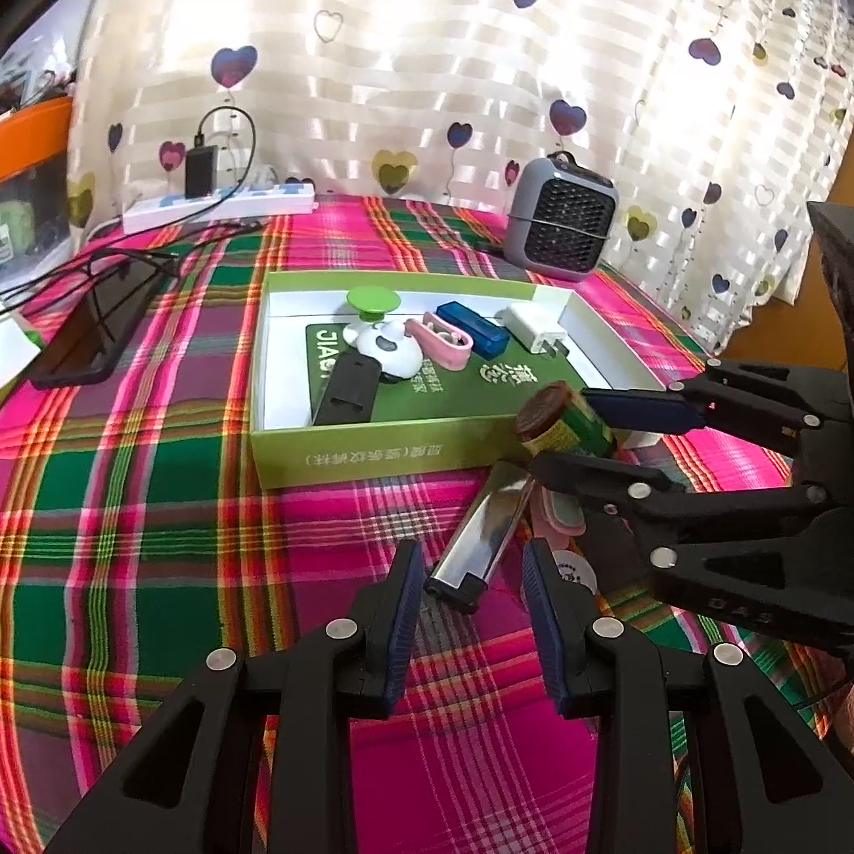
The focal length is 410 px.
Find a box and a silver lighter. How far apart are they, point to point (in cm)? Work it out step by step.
Box: at (364, 453), depth: about 16.2 cm
Silver lighter: at (483, 535), depth: about 16.5 cm
Difference across the image: about 5.9 cm
Depth difference = 16.5 - 16.2 = 0.3 cm
Total distance = sqrt(difference across the image^2 + depth difference^2) = sqrt(5.9^2 + 0.3^2) = 5.9 cm
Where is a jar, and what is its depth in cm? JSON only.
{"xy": [561, 424], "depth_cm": 15.3}
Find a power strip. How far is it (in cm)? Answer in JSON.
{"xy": [220, 203], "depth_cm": 34.5}
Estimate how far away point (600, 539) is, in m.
0.190
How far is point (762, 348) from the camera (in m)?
0.855
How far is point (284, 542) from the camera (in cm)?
14.6
